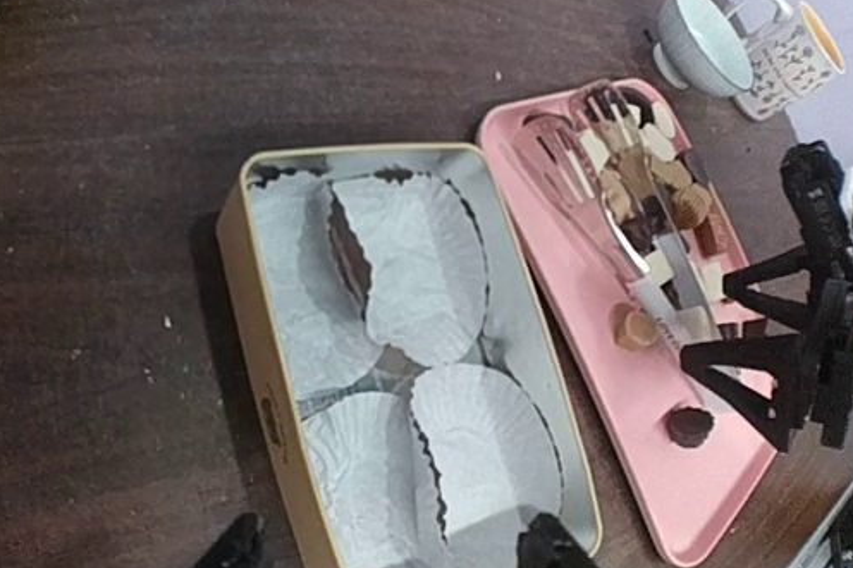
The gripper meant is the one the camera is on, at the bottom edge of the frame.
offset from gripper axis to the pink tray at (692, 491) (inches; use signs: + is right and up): (7.5, -7.4)
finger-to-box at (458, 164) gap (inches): 7.7
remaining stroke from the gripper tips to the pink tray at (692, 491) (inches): 6.3
